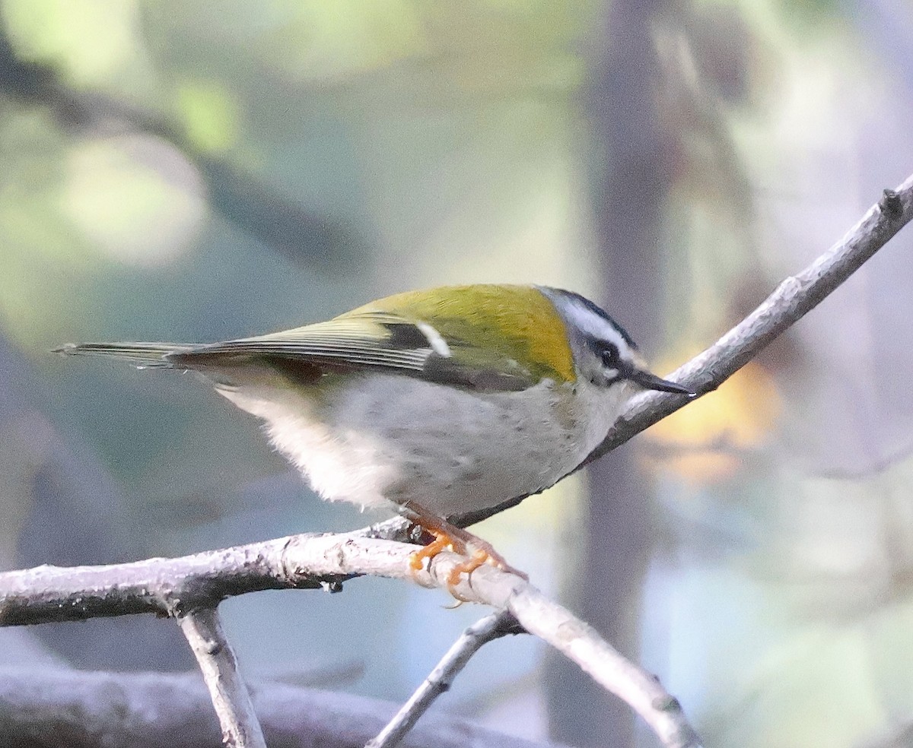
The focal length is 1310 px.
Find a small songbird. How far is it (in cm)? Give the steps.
Location: (427, 398)
Edge pixels: (62, 348), (692, 394)
Size in pixels = sqrt((692 - 62)^2 + (394 - 348)^2) = 632 px
Physical size ≈ 9.0 cm
Depth = focal length * physical size / size in pixels = 1310 * 9.0 / 632 = 18.7 cm
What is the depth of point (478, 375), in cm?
18.7
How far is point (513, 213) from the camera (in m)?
0.257
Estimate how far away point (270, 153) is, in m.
0.256
